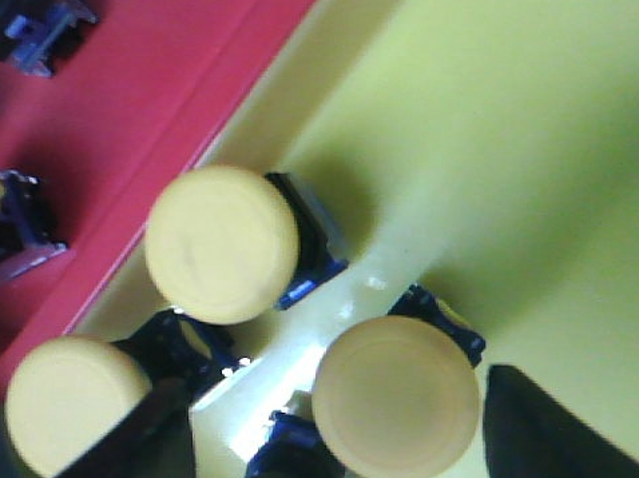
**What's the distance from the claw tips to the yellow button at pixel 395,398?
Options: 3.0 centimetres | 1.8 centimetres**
3.0 centimetres

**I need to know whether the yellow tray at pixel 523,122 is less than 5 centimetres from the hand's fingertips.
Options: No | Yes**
No

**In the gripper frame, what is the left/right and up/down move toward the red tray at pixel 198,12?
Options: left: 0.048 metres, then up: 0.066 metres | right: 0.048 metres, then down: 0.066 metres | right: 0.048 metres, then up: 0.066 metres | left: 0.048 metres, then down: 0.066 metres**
left: 0.048 metres, then up: 0.066 metres

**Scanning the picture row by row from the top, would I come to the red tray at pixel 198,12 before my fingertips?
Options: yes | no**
yes

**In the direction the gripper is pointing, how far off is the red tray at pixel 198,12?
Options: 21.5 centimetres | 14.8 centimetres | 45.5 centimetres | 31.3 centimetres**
14.8 centimetres

